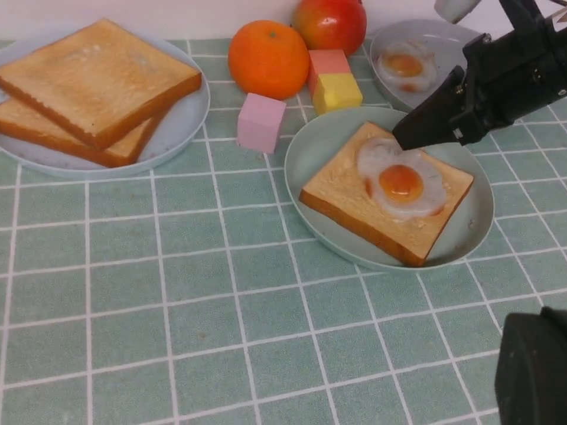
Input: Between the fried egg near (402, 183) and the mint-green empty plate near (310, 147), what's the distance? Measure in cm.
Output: 10.4 centimetres
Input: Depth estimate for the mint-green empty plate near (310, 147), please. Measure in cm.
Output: 50.2 centimetres
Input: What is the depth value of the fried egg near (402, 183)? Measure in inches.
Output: 17.6 inches
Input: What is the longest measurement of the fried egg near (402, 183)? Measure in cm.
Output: 8.9 centimetres
